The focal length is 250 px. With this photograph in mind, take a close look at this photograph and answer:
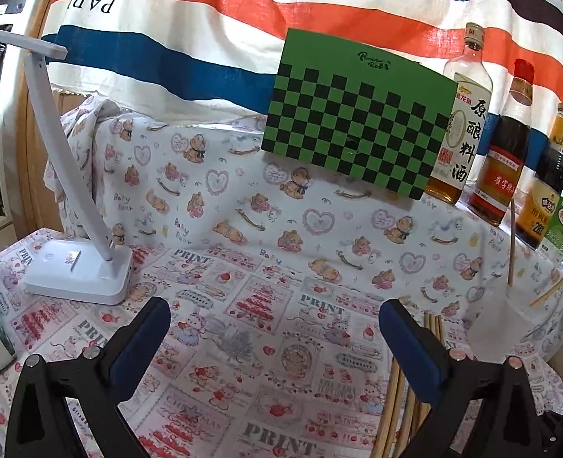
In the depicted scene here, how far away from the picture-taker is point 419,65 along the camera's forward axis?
0.543ft

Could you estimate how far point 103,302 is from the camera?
0.613 ft

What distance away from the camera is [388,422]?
0.15 metres

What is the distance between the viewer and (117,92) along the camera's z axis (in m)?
0.25

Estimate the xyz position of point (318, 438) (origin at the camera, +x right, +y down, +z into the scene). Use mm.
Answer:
(29, 154, 133)

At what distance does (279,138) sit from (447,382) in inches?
9.16

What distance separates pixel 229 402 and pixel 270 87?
335 mm

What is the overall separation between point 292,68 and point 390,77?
93 millimetres

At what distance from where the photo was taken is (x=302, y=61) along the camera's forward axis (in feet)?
0.63

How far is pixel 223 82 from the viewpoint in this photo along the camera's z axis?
0.888 ft

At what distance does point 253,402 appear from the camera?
0.503 feet

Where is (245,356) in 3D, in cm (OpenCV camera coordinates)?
(-3.0, 10.9, 19.1)

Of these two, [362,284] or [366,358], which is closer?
[366,358]

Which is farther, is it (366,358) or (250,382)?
(366,358)

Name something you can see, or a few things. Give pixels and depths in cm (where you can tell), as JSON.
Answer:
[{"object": "cup", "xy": [516, 314]}, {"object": "white desk lamp", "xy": [80, 268], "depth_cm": 19.2}, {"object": "green checkerboard", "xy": [358, 116], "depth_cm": 20.5}, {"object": "green carton", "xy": [562, 229]}, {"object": "chopsticks", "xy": [399, 398], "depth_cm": 17.0}]

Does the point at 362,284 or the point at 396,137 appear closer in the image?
the point at 396,137

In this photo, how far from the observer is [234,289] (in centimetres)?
26.3

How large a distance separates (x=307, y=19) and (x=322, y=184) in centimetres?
21.5
